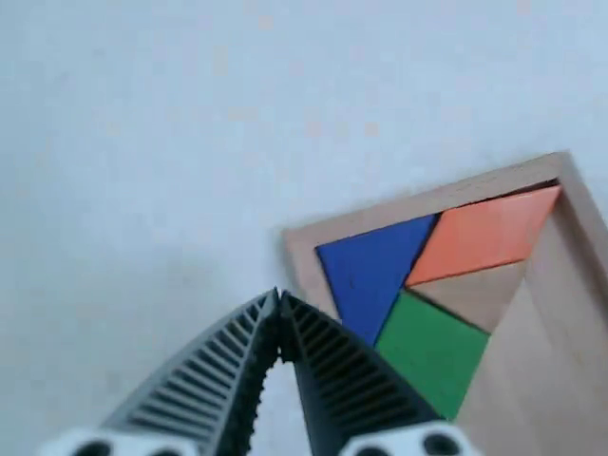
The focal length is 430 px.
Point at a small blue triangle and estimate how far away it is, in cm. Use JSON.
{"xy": [368, 266], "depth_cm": 15.5}
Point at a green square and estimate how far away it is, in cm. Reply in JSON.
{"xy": [431, 347], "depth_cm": 14.9}
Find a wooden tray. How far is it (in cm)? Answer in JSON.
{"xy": [537, 394], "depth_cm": 15.0}
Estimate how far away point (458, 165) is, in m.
0.165
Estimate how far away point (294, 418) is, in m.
0.154
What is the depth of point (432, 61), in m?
0.167
